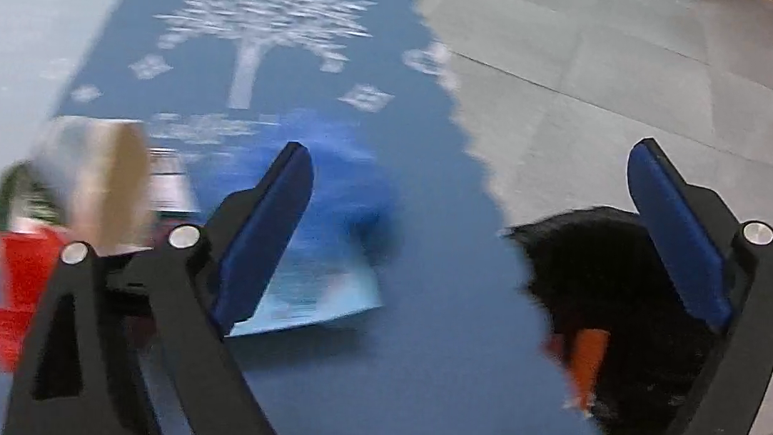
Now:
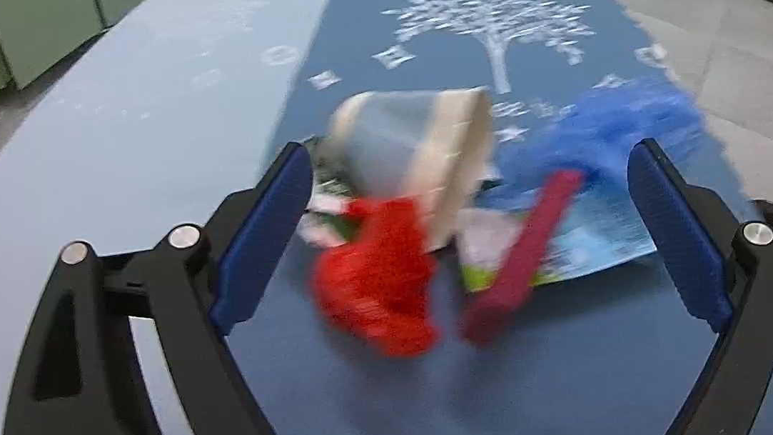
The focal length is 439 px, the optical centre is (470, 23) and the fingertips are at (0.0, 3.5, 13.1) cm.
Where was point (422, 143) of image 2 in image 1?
[79, 176]
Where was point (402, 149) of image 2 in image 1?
[70, 181]
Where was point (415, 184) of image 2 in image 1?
[75, 218]
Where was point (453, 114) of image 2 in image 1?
[101, 146]
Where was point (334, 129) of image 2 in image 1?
[39, 153]
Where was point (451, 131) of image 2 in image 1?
[97, 166]
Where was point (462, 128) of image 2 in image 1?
[107, 164]
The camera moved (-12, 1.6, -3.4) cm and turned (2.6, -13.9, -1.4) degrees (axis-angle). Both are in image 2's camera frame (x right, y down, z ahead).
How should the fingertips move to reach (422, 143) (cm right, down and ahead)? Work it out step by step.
In image 1: (79, 176)
Lens distortion: too large to triangulate
Depth ≈ 20.2 cm
Right of the camera ≈ -2.3 cm
Down from the camera ≈ 5.7 cm
From the fingertips = (right, down, depth) - fingertips = (-2.3, 5.7, 20.2) - (0.0, 3.5, 13.1) = (-2.3, 2.2, 7.1) cm
Between the fingers? no
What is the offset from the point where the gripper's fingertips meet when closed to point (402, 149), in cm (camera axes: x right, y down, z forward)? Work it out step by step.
In image 1: (70, 181)
Lens distortion: too large to triangulate
Depth ≈ 20.4 cm
Right of the camera ≈ -3.3 cm
Down from the camera ≈ 6.1 cm
From the fingertips = (right, down, depth) - fingertips = (-3.3, 6.1, 20.4) - (0.0, 3.5, 13.1) = (-3.3, 2.6, 7.3) cm
Between the fingers? no
